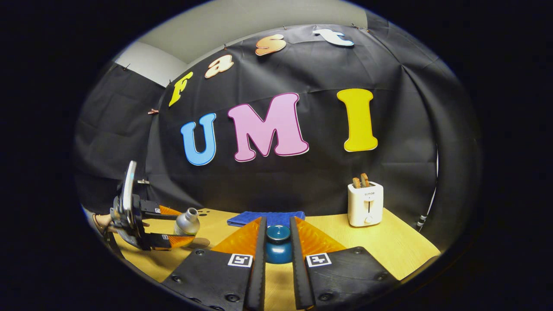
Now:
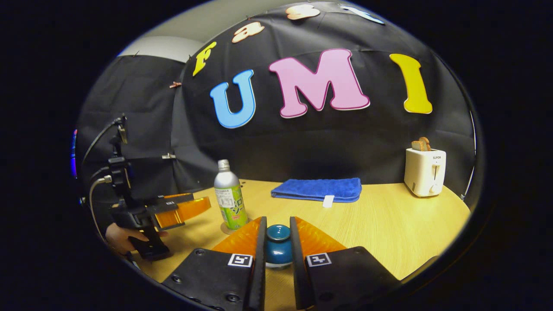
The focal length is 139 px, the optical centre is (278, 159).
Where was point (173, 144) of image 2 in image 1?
[147, 171]
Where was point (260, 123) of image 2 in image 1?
[219, 164]
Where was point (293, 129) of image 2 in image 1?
[245, 170]
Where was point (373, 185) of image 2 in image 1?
[315, 216]
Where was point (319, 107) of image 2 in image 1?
[265, 153]
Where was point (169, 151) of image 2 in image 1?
[143, 177]
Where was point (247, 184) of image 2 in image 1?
[211, 213]
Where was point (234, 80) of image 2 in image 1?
[200, 121]
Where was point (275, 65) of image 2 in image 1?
[233, 111]
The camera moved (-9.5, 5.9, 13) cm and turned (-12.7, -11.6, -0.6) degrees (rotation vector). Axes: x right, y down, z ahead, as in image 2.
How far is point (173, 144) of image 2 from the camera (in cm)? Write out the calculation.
Match in image 1: (147, 171)
Lens distortion: too large to triangulate
Depth by eye ≈ 106.3 cm
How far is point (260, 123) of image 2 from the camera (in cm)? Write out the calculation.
Match in image 1: (219, 164)
Lens distortion: too large to triangulate
Depth by eye ≈ 68.9 cm
